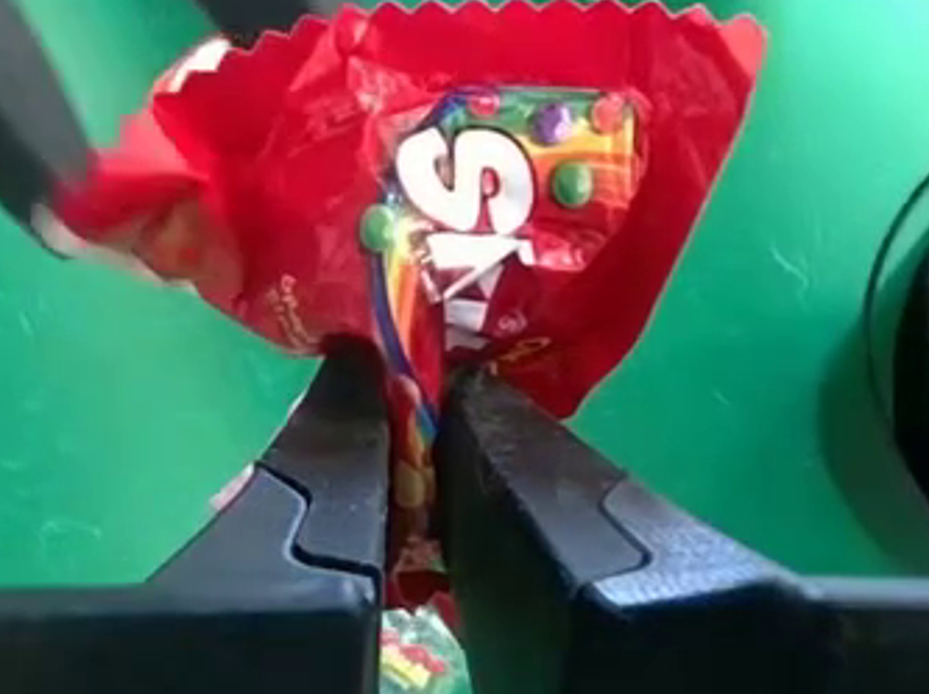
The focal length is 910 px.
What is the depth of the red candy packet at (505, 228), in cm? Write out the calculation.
Physical span ≈ 4.8 cm
Opposite edges: (291, 31), (632, 345)
Apparent span = √((632 − 291)² + (345 − 31)²) = 464 px
Distance = focal length × physical span / apparent span = 910 × 4.8 / 464 = 9.4 cm
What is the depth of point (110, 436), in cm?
33.3
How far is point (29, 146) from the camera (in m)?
0.087
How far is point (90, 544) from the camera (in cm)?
31.8
